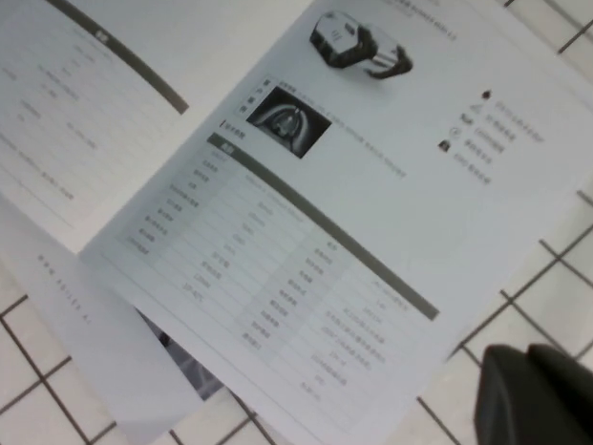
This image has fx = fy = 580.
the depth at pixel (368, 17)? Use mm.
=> Depth: 382 mm.
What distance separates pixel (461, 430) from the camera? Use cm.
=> 33.2 cm, roughly.
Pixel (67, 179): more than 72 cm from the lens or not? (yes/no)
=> No.
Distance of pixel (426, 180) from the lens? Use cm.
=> 35.9 cm.
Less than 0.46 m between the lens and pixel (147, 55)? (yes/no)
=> Yes.
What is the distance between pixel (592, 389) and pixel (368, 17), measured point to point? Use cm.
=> Roughly 32.8 cm.
